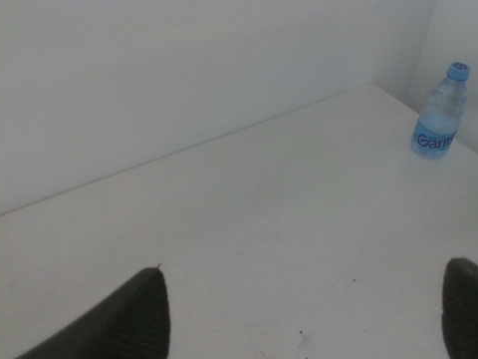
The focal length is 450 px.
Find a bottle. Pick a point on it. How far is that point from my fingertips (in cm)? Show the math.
Where the fingertips would meet: pixel (306, 297), depth ≈ 11.9 cm
Bottle: pixel (438, 112), depth ≈ 70.8 cm
Ahead = object depth - fingertip depth = 70.8 - 11.9 = 58.9 cm
Right of the fingertips ≈ 22.6 cm
Down from the fingertips ≈ -13.7 cm
Total distance = sqrt(ahead^2 + right^2 + down^2) = sqrt(58.9^2 + 22.6^2 + (-13.7)^2) = 64.6 cm
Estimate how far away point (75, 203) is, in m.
0.65
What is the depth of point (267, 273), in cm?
58.4
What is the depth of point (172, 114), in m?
0.69
